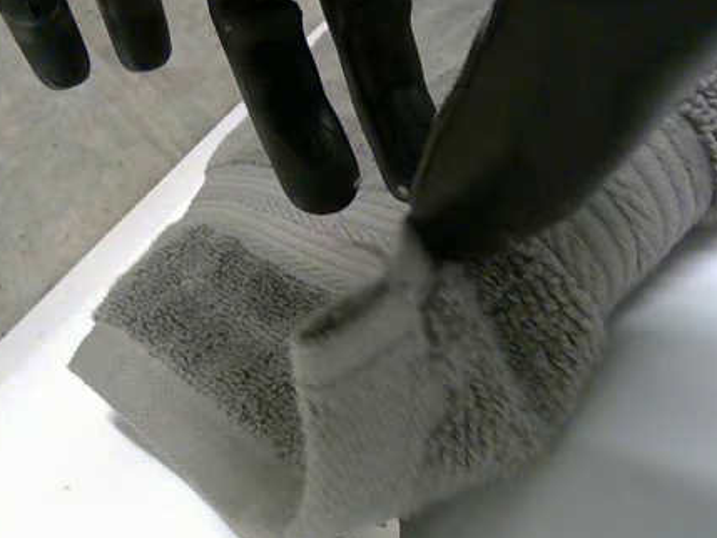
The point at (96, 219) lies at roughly 60.0 cm from the camera.
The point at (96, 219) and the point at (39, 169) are 6.5 cm apart.
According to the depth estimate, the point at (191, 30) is 64.1 cm from the camera.
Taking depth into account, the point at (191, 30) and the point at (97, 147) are 15.2 cm apart.
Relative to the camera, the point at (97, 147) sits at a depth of 59.8 cm.
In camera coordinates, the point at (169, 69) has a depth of 63.0 cm.
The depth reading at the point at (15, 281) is 56.5 cm.
